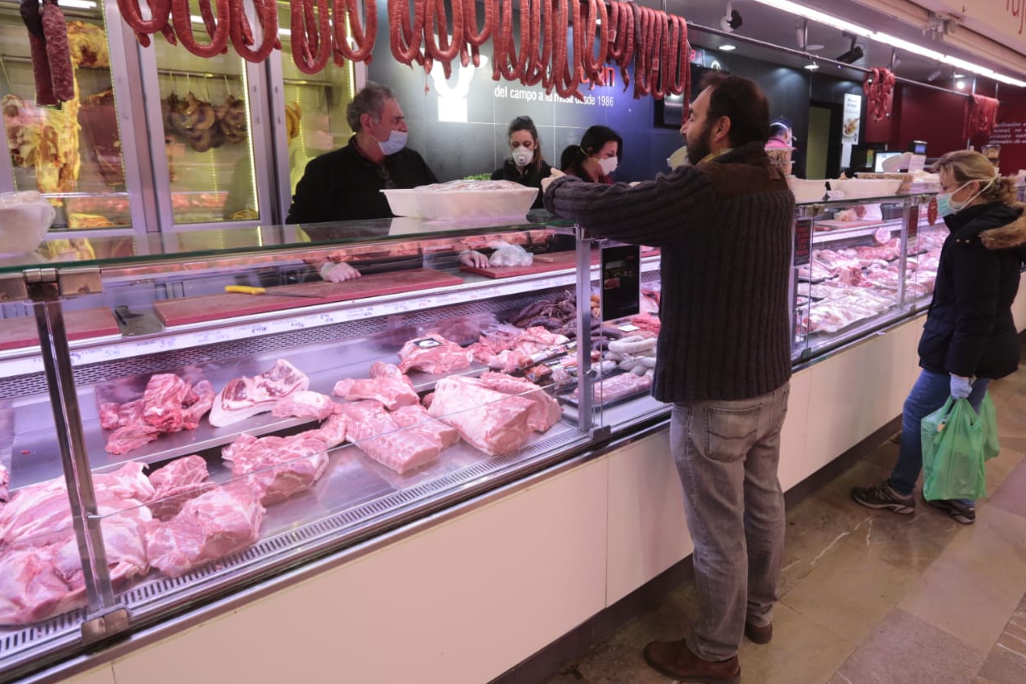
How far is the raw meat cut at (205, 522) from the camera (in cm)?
158.7
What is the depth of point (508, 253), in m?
2.998
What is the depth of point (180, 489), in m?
1.754
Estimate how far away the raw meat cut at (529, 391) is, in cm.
237.9
